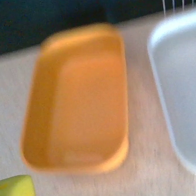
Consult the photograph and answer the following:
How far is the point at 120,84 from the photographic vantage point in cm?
40.3

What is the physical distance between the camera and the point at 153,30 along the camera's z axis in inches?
16.92

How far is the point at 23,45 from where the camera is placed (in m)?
0.527

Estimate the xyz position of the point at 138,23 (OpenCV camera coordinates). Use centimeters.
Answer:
(8.4, -15.1, 45.5)

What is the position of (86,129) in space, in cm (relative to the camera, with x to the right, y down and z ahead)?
(-1.9, 5.4, 38.4)

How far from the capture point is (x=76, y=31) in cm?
42.1

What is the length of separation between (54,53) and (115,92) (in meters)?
0.140

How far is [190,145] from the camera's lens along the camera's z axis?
1.031 feet

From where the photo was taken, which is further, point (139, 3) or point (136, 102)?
point (139, 3)

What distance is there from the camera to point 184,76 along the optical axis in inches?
14.49

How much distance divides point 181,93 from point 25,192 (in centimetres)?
31.5

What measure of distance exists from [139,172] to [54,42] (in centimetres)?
27.4

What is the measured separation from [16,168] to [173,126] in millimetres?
276

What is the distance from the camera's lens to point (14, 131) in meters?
0.441

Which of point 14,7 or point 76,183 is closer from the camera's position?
point 76,183

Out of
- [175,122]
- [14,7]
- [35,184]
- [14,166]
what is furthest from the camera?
[14,7]

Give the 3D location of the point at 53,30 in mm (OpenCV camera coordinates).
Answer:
(-93, -143, 491)

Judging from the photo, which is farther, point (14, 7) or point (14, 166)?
point (14, 7)

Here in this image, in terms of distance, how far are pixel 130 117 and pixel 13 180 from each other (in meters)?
0.295

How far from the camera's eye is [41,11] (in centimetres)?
44.9

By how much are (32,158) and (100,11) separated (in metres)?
0.298

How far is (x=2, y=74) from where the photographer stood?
0.527 metres

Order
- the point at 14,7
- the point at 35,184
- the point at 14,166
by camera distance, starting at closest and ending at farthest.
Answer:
1. the point at 35,184
2. the point at 14,166
3. the point at 14,7
